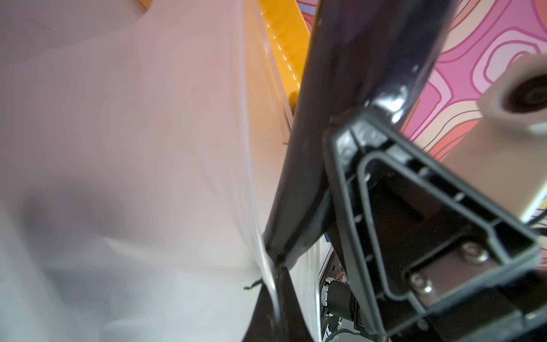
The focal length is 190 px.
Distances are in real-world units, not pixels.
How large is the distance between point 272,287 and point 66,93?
0.678ft

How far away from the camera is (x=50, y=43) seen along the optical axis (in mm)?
151

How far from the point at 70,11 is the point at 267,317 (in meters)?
0.262

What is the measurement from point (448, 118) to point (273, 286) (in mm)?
562

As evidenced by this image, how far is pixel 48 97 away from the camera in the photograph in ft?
0.471

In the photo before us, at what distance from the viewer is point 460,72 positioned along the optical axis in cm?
40.2

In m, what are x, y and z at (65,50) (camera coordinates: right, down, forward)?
(-0.172, -0.091, 0.157)

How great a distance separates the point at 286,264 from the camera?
0.105 m

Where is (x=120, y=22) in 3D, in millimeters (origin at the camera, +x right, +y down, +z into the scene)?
(-154, -136, 190)

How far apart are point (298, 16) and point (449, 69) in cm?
34.2

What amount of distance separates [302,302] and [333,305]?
6.8 cm

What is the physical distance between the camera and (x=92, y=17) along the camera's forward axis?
173mm

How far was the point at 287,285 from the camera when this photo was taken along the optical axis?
7.8 centimetres

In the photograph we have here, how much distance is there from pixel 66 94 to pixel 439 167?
0.796 ft

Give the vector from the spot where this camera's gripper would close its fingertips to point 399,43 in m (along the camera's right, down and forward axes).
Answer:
(0.030, -0.078, -0.050)

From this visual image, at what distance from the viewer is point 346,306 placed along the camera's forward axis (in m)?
0.367

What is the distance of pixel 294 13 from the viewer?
35.4cm

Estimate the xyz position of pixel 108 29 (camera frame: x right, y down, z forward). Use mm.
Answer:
(-158, -124, 182)

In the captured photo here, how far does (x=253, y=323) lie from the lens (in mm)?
62
